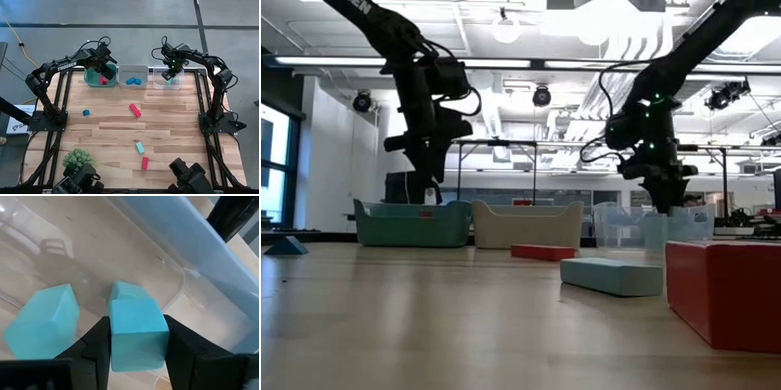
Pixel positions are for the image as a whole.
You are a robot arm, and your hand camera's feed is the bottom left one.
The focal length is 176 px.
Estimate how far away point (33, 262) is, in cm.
15.0
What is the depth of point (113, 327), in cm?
8.7
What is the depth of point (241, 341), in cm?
20.5
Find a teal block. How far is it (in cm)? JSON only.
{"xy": [137, 333], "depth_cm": 8.3}
